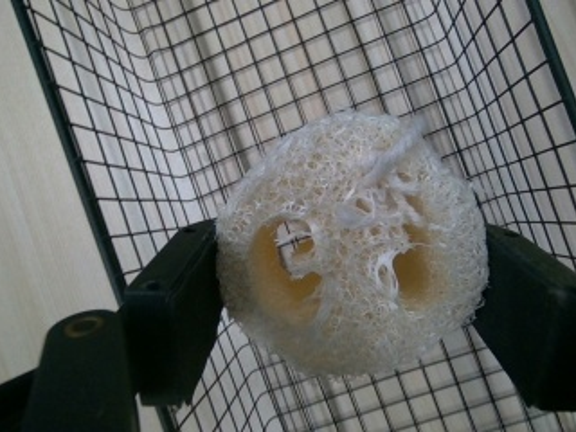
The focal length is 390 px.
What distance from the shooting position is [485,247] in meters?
0.08

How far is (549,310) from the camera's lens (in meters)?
0.07

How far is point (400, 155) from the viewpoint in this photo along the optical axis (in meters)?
0.08

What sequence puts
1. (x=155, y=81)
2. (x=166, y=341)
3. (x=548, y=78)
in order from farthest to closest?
1. (x=155, y=81)
2. (x=548, y=78)
3. (x=166, y=341)

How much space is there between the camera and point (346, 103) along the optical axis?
191 mm

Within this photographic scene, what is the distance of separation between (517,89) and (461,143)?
0.04 meters

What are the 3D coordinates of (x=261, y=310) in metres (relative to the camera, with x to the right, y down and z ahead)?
(-0.006, 0.020, 0.085)

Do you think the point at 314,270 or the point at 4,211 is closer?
the point at 314,270

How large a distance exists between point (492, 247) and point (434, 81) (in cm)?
12.5

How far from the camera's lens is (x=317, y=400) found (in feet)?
0.65

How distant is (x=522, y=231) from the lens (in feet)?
0.59

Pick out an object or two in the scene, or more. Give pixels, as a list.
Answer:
- mesh floor [148,92]

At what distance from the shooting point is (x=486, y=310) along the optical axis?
86 millimetres

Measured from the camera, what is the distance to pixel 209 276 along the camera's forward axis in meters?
0.09

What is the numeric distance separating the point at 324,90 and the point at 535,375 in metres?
0.16

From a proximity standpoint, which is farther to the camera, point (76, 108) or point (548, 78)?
point (76, 108)

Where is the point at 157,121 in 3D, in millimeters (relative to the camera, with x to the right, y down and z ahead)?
(-68, -50, 208)

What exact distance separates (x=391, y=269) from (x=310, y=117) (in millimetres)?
129
